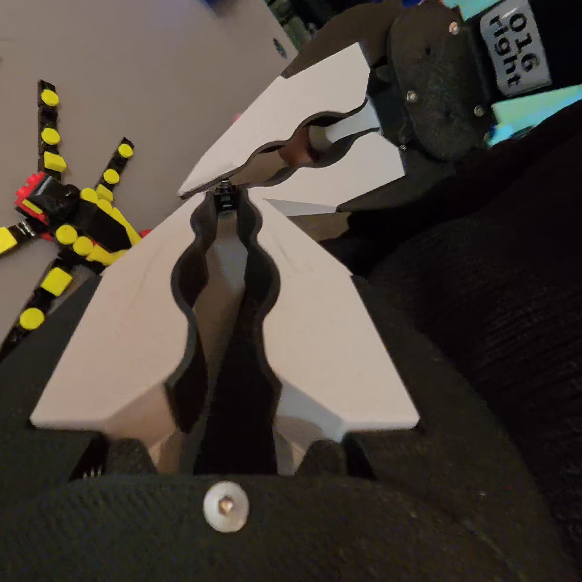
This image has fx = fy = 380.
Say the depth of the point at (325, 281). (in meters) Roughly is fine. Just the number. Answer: 0.10
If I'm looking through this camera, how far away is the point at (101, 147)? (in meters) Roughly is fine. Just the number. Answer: 0.19
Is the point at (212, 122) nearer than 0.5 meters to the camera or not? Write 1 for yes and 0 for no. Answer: 1
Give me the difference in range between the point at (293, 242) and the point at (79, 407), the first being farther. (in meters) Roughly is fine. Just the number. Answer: 0.05
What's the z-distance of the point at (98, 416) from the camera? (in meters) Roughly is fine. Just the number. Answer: 0.06
